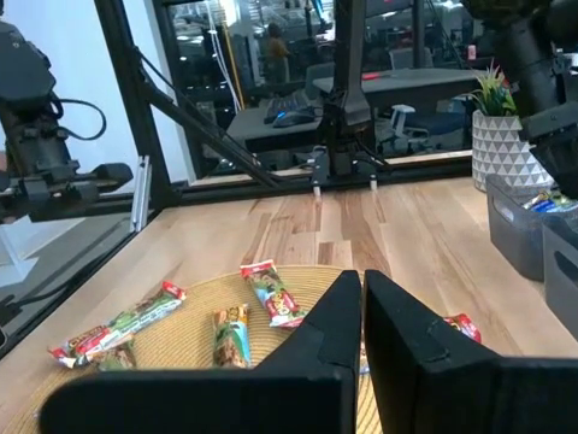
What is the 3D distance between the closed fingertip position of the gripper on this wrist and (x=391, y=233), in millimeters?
458

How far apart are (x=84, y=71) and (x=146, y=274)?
3.258 metres

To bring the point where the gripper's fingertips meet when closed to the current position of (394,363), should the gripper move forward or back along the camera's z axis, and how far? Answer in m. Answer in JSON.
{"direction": "back", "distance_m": 0.038}

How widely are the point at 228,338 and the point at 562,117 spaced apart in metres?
0.382

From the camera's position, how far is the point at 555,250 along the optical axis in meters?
0.325

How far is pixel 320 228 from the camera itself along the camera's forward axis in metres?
0.604

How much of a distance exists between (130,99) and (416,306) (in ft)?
2.519

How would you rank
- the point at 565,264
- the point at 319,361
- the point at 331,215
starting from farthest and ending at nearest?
the point at 331,215, the point at 565,264, the point at 319,361

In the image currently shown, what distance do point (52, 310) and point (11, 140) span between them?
205 mm

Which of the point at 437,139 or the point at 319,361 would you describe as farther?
the point at 437,139

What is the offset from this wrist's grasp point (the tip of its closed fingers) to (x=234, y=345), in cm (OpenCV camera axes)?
(-6.8, 9.7, 24.9)

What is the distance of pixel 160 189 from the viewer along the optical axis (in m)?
0.798

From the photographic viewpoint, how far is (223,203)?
0.795 meters

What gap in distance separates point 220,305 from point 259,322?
6.4 centimetres

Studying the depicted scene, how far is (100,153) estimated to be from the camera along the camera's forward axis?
3.411 m

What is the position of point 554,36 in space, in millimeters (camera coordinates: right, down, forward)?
(281, -191, 388)

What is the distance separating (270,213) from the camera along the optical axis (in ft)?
2.279

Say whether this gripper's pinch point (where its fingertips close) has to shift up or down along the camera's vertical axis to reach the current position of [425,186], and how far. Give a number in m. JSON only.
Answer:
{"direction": "up", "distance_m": 0.076}

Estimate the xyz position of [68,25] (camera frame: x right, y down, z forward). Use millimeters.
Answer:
(-1671, -1450, 3097)

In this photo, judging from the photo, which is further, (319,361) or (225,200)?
(225,200)

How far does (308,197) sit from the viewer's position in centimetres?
75.0

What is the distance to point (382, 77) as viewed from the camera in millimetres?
1317

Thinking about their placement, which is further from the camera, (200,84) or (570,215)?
(200,84)

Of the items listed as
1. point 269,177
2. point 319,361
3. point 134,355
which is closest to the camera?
point 319,361

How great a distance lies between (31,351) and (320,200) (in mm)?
474

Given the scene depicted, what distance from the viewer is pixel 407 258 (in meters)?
0.477

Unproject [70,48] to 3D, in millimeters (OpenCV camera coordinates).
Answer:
(-1674, -1293, 3136)
